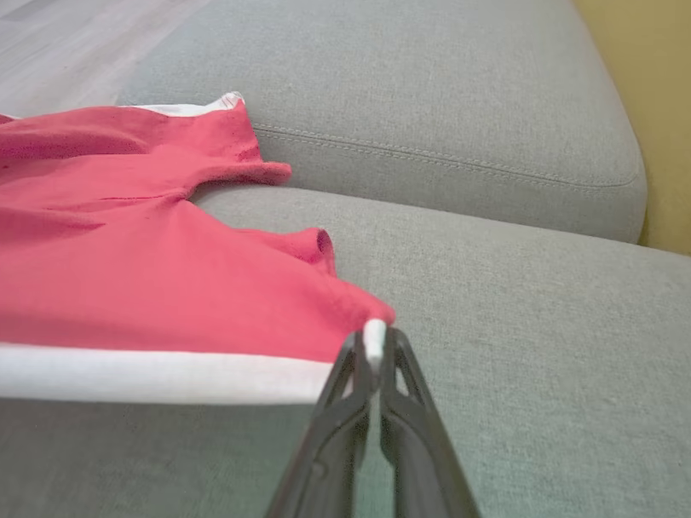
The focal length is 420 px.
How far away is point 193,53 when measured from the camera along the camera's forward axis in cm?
45.3

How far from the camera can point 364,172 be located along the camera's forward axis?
39.5cm

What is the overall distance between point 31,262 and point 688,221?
1.659 feet

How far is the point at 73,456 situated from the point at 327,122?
0.331 m

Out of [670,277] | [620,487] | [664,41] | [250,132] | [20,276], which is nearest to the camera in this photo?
[620,487]

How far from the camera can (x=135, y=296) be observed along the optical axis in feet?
0.569

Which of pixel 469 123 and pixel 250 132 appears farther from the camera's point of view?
pixel 469 123

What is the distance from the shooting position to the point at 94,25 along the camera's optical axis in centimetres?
137.8

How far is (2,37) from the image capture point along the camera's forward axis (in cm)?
130.0

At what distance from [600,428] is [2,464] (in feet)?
0.768

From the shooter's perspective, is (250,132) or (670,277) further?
(250,132)

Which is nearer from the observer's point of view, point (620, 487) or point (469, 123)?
point (620, 487)

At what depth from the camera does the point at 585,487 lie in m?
0.150

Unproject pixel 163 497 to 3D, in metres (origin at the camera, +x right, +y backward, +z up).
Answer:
(-0.064, -0.140, -0.083)

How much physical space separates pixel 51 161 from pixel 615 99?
0.543 meters

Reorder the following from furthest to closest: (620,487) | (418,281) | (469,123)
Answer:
(469,123) > (418,281) > (620,487)

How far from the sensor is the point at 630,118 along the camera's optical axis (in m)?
0.503

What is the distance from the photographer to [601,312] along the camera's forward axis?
0.220 m

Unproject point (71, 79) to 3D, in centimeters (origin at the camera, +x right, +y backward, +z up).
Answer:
(-68.8, -114.0, 44.9)

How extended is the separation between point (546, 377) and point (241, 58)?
16.18 inches

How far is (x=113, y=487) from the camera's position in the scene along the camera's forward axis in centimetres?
14.2

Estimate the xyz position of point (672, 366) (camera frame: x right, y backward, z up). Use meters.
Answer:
(0.167, -0.198, -0.054)

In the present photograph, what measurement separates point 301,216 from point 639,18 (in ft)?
1.863
